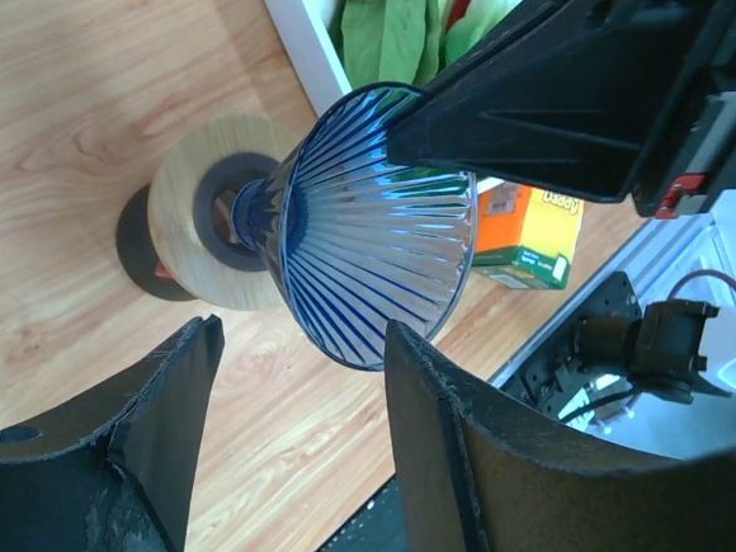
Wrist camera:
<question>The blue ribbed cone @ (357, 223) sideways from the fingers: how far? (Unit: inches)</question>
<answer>0.9in right</answer>
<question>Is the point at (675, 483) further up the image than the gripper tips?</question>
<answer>no</answer>
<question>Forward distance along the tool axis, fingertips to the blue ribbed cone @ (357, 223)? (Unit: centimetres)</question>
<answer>7.3cm</answer>
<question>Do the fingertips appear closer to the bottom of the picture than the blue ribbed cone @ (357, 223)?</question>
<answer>yes</answer>
